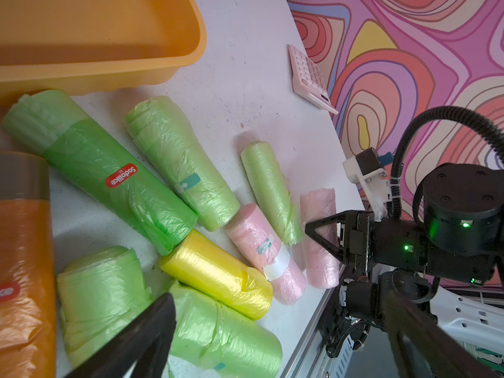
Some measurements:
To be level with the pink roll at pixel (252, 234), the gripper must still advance 0.138 m.
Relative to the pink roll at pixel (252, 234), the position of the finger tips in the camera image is lower.
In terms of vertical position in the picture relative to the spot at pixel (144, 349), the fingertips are further up.
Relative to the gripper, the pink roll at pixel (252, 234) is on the left.
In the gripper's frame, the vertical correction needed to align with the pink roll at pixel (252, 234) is 0.074 m down.
